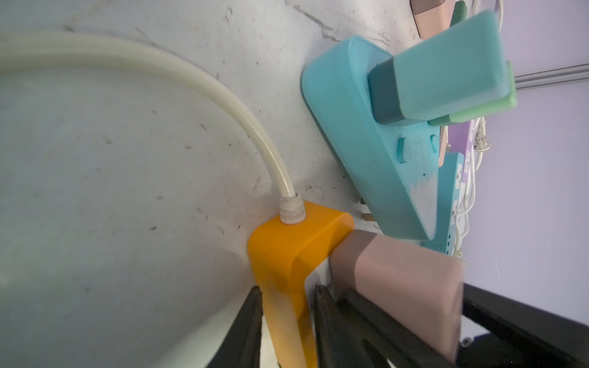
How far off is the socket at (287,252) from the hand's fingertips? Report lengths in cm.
~2.5 cm
